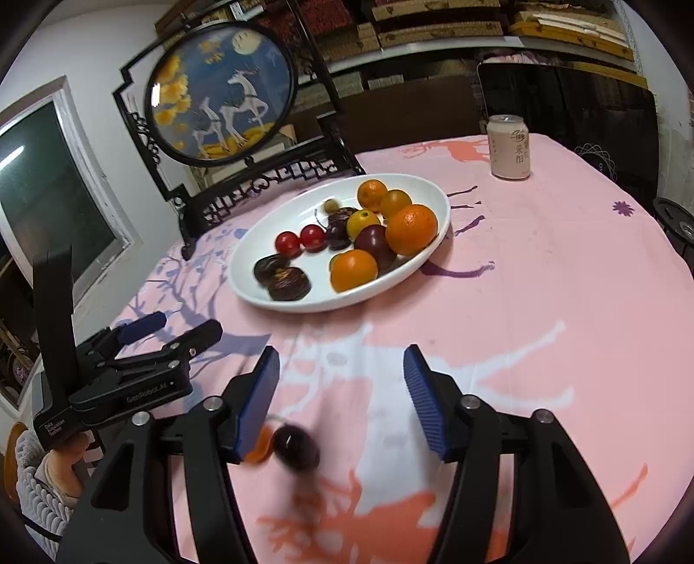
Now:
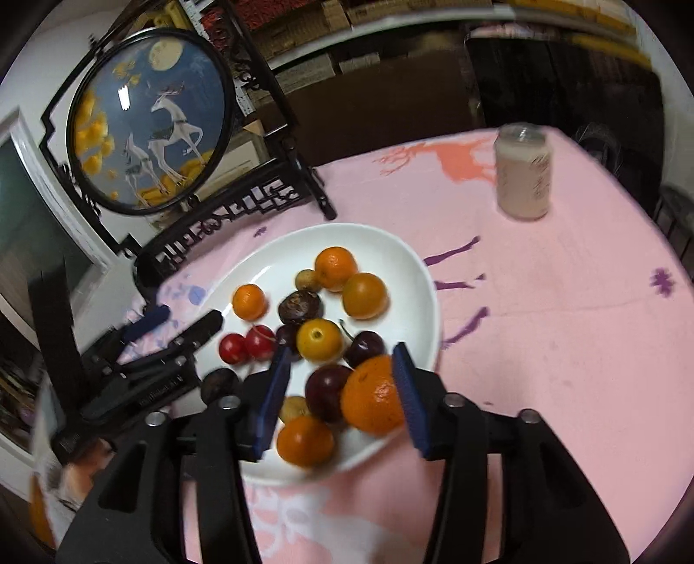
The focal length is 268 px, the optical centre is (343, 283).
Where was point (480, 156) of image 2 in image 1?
[482, 148]
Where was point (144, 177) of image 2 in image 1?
[211, 135]
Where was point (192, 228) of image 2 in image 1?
[242, 185]
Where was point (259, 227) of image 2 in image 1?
[301, 190]
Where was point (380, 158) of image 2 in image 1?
[402, 149]
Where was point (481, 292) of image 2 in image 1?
[478, 209]
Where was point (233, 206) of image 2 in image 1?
[282, 171]
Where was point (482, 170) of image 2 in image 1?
[482, 155]
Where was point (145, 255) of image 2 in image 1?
[192, 206]
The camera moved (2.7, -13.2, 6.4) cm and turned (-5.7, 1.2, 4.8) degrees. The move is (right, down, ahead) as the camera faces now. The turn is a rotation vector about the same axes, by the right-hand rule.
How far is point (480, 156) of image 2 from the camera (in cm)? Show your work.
Match in image 1: (482, 148)
Lens distortion: too large to triangulate
Estimated depth ≈ 33.7 cm
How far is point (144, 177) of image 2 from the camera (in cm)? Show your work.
Match in image 1: (211, 135)
Lens distortion: too large to triangulate
Estimated depth ≈ 30.9 cm
